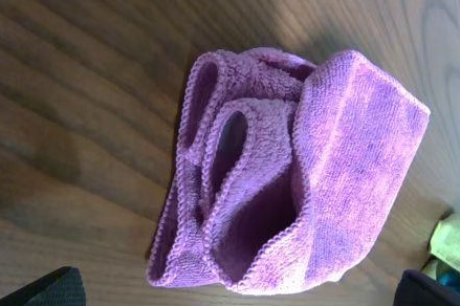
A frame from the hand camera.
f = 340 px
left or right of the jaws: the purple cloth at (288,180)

Right

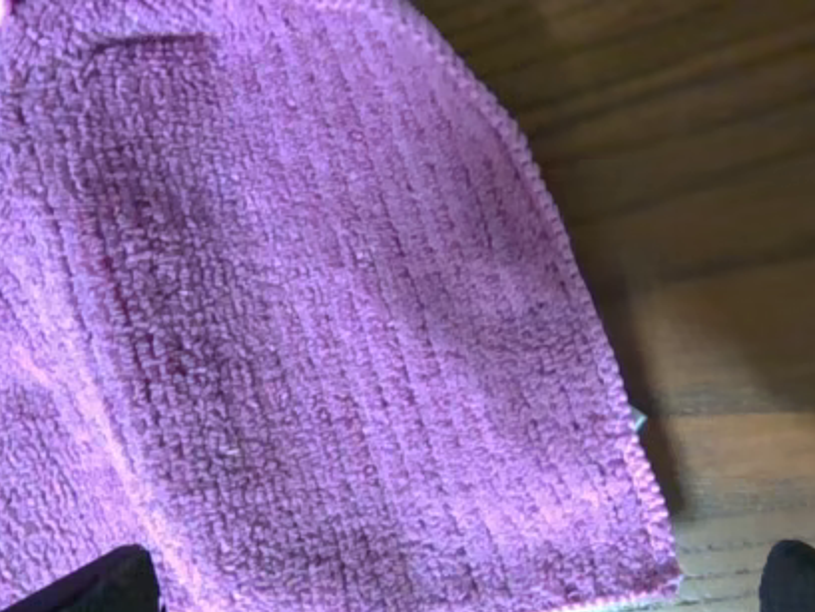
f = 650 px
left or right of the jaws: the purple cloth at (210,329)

Left

